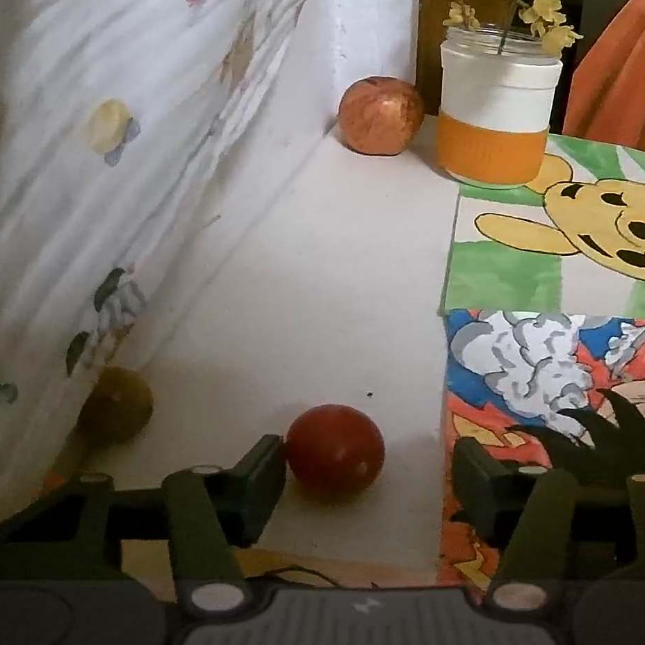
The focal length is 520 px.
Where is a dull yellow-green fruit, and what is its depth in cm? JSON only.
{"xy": [115, 406], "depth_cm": 15.6}
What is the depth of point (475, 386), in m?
0.202
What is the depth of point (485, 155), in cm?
32.5
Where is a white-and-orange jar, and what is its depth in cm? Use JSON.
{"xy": [500, 119], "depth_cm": 30.6}
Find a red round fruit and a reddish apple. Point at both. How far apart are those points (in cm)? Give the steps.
Red round fruit: pixel (336, 450), depth ≈ 15.1 cm
Reddish apple: pixel (381, 116), depth ≈ 34.5 cm
Offset across the image ≈ 18.4 cm
Depth offset = 34.5 - 15.1 = 19.4 cm
Distance = sqrt(offset across the image^2 + depth offset^2) = sqrt(18.4^2 + 19.4^2) = 26.7 cm
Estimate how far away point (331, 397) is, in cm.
19.5
